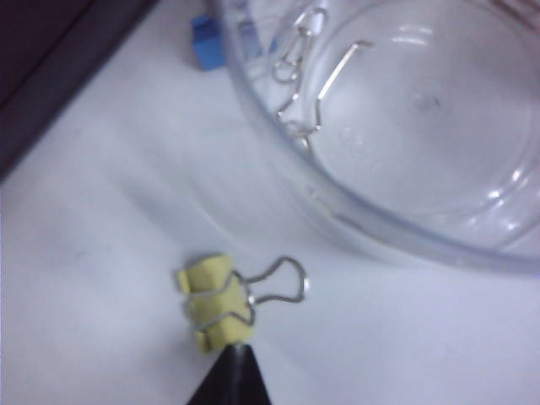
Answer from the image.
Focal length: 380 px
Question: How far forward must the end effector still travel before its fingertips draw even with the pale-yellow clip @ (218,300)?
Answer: The pale-yellow clip @ (218,300): 2.4 cm.

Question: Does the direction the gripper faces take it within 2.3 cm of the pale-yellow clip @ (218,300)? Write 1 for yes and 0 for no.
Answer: 1

